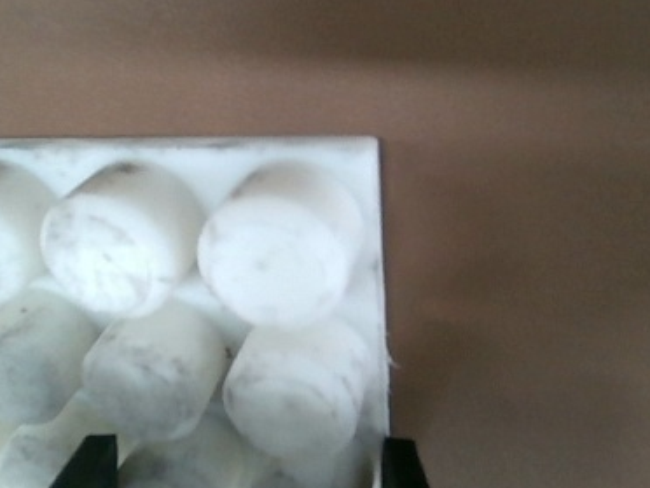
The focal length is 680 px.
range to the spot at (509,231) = 13.2 cm.
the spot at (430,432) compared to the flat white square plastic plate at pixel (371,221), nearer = The flat white square plastic plate at pixel (371,221).
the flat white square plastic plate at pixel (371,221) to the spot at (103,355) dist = 6.1 cm.
